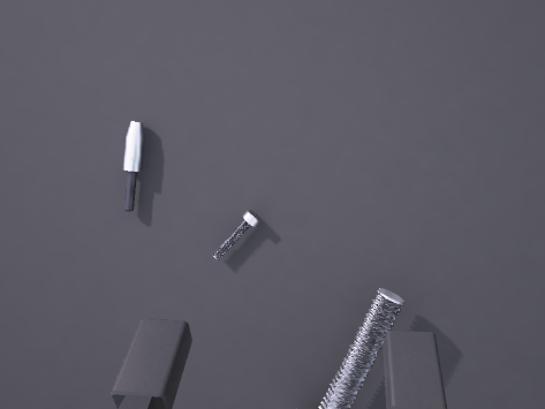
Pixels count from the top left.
left or right of the gripper, the bolt seen at (362,351)?
a. right
b. left
a
Give the along-axis distance from the fingertip plane to the bolt seen at (362,351).
a. 3.7 inches
b. 2.2 inches
b
Current distance from fingertips to the plug?
a. 5.5 inches
b. 8.7 inches
a
Operator question: is the bolt seen at (237,233) to the gripper's left in this view?
a. Yes
b. No
a
Project the fingertip-to-bolt seen at (237,233) vector onto the approach axis: how long is it?
a. 3.7 inches
b. 5.3 inches
a
